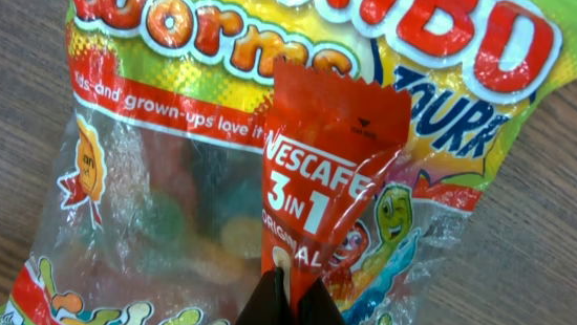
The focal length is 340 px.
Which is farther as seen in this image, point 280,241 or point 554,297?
point 554,297

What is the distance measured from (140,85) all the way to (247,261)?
57 millimetres

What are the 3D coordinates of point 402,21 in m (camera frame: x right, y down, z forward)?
(0.027, -0.033, 0.079)

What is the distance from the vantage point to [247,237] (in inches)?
3.93

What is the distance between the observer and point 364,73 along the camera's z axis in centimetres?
8.1

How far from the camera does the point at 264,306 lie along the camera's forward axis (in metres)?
0.07

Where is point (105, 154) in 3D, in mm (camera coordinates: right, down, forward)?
(-47, -2, 87)

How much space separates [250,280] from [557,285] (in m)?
0.12

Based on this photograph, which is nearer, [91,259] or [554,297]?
[91,259]

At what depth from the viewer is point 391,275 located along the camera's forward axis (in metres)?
0.11

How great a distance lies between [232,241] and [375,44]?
0.217 feet

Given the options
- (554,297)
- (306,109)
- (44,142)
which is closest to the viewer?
(306,109)

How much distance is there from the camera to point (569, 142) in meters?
0.11

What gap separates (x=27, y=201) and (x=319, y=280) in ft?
0.33

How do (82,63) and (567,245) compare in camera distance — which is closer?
(82,63)

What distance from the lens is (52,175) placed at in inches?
4.38

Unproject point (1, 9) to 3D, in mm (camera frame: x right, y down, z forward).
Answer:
(-83, -44, 98)

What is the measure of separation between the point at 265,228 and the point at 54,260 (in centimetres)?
6.4

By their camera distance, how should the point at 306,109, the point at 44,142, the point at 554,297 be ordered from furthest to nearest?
the point at 554,297 > the point at 44,142 > the point at 306,109

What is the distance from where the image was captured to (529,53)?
84mm

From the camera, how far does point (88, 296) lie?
97 mm

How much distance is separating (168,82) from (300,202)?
0.04 metres

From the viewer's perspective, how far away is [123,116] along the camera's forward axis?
0.08 m
